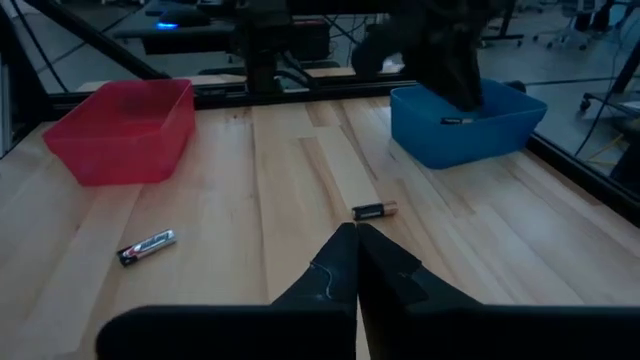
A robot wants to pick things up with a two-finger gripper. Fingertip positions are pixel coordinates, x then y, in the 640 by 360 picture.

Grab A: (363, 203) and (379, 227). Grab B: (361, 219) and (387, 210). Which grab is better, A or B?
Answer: A

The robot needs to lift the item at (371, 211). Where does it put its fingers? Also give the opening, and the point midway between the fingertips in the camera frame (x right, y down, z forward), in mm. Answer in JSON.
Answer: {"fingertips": [[345, 216], [402, 210]], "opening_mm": 63, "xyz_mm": [55, 34, 350]}

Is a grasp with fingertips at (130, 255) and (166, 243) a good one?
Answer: No

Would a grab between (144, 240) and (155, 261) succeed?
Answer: Yes

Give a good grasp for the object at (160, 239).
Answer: [[139, 235], [155, 270]]

